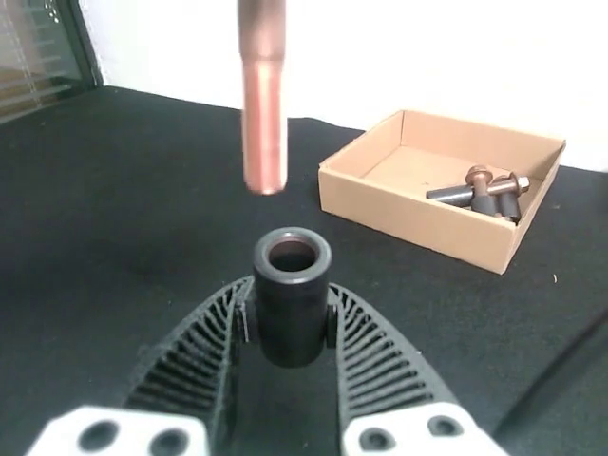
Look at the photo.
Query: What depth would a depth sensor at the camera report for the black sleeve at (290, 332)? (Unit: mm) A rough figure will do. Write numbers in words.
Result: one hundred fourteen millimetres
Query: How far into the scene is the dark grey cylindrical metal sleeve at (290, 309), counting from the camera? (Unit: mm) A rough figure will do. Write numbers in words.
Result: one hundred seven millimetres
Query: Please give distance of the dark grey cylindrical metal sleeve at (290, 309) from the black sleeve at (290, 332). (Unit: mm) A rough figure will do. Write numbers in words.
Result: ten millimetres
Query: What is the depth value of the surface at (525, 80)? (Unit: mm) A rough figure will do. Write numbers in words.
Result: three hundred ninety-five millimetres
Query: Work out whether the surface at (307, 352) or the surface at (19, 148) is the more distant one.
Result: the surface at (19, 148)
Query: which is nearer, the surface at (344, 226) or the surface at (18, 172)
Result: the surface at (344, 226)
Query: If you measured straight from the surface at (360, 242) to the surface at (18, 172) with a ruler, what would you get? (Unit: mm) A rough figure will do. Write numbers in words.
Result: three hundred ninety-five millimetres
